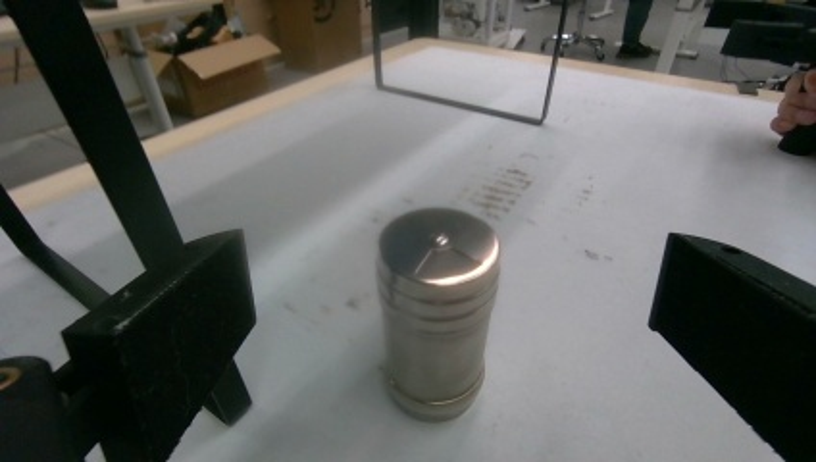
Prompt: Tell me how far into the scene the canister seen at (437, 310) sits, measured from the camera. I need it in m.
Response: 0.128 m

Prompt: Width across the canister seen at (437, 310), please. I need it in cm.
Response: 3.5 cm

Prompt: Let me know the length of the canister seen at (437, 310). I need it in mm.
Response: 84 mm

